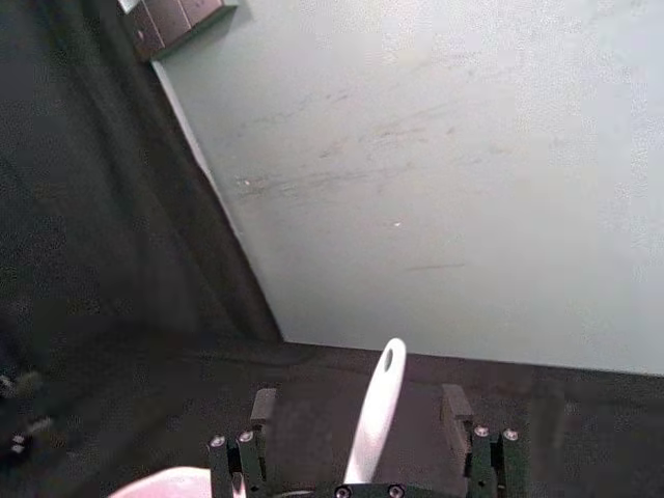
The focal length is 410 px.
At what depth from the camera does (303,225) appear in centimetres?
85.7

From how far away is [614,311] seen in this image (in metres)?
0.617

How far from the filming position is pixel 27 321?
2.561ft

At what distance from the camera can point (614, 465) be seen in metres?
0.276

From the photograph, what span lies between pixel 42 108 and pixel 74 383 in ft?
1.671

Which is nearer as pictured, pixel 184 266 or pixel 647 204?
pixel 647 204

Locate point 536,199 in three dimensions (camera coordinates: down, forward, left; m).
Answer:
(-0.074, 0.599, -0.302)

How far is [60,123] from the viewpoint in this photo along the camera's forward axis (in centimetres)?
78.0

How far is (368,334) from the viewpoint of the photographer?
0.909 metres

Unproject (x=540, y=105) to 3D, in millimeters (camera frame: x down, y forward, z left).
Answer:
(-193, 541, -278)

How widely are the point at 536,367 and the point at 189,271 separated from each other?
30.49 inches

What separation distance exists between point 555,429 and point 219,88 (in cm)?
77.7

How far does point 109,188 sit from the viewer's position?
84.1 cm

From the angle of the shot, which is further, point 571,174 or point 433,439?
point 571,174

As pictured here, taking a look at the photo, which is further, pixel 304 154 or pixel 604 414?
pixel 304 154

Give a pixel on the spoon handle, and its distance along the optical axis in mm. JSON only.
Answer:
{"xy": [376, 414], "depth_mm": 174}

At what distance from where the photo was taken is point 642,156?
1.674 ft

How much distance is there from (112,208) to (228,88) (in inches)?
13.67
